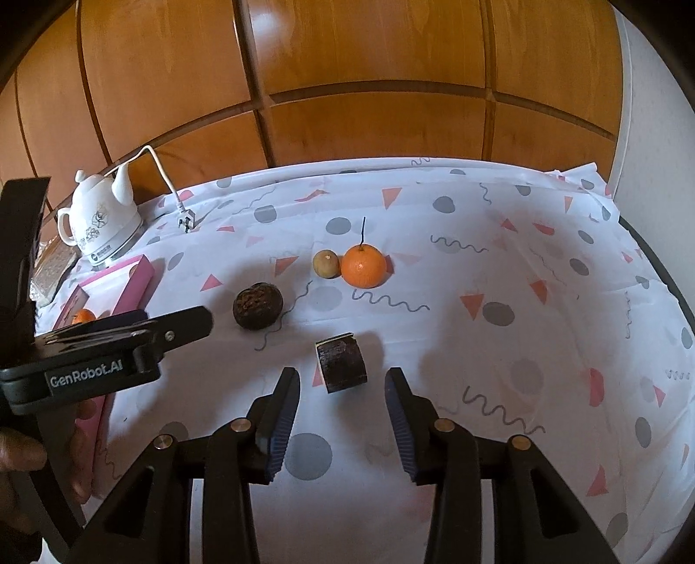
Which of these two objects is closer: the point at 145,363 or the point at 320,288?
the point at 145,363

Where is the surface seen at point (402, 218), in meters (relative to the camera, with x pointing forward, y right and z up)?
(0.314, 0.075, 0.104)

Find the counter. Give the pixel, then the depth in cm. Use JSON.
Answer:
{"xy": [500, 243], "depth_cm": 27.0}

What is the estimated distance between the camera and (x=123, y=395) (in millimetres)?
175

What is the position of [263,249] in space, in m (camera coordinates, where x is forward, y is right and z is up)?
(0.301, -0.092, 0.062)

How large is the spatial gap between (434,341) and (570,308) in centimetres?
15.9

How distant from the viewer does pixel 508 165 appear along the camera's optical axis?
0.383 m

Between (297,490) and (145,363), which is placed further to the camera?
(297,490)

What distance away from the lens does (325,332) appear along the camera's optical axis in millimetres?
213

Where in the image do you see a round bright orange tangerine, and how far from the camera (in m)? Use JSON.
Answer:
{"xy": [363, 266], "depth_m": 0.227}

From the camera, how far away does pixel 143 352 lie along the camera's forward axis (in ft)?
0.270

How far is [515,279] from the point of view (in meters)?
0.231

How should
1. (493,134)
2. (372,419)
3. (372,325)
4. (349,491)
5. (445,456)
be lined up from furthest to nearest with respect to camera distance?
(493,134) > (372,325) > (372,419) > (349,491) > (445,456)

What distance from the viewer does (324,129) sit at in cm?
37.6

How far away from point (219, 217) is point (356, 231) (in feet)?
0.741

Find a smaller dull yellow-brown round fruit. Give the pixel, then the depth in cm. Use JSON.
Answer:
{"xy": [326, 263], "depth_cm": 24.6}

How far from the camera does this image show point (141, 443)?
145 mm

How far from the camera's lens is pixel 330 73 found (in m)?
0.300

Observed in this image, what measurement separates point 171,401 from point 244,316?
0.097 m

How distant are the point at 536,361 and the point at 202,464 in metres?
0.224
